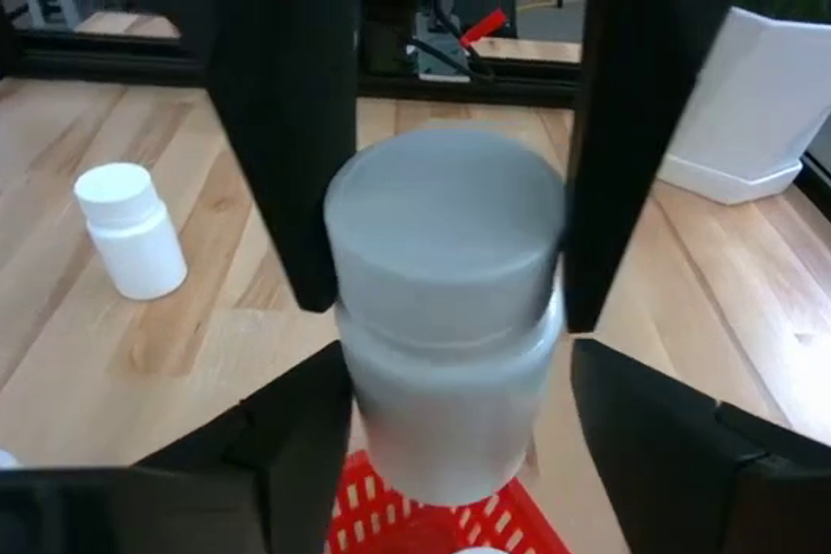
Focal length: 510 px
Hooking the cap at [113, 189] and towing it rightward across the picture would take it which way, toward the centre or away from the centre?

toward the centre

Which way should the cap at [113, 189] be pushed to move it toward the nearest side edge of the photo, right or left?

left

